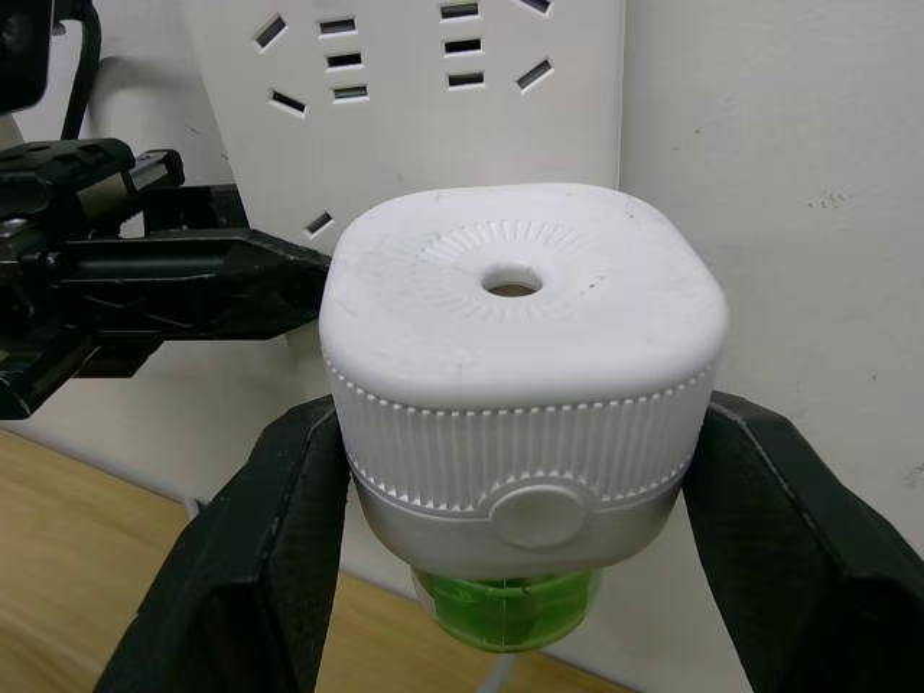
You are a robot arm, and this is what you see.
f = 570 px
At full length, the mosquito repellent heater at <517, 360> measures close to 91 millimeters.
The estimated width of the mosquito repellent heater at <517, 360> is 51 millimeters.
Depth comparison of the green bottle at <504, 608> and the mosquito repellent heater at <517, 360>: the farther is the green bottle.
